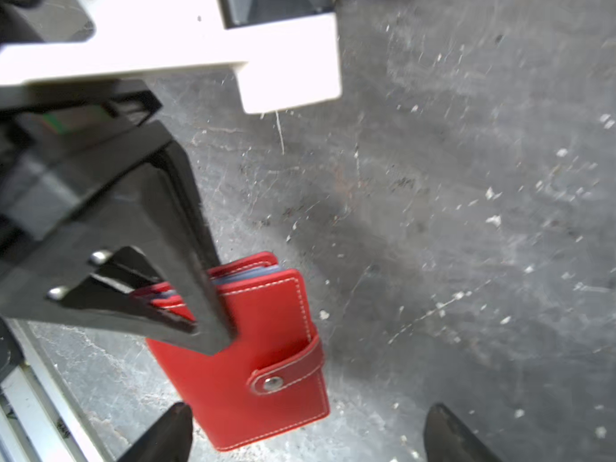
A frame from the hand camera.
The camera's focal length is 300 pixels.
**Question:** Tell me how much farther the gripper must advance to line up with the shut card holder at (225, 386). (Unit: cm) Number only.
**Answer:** 4.3

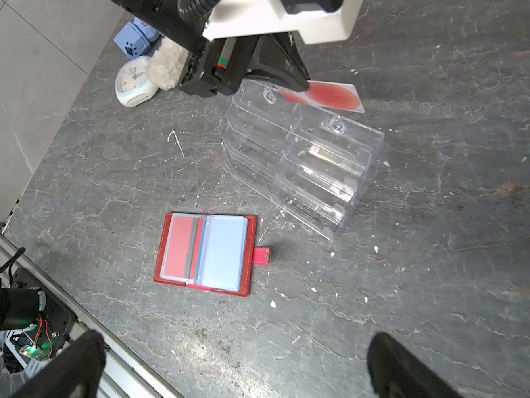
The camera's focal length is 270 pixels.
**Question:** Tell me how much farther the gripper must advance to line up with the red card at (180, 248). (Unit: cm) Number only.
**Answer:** 27.6

